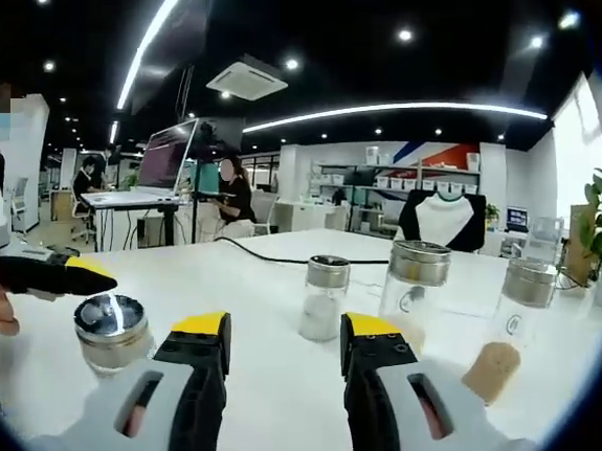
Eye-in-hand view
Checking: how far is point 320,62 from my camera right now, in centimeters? 260.1cm
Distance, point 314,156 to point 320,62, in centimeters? 310.7cm
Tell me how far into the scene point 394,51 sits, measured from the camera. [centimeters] 206.2cm
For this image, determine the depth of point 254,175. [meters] 5.712m
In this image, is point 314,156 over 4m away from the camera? Yes
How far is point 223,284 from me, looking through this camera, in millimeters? 340mm
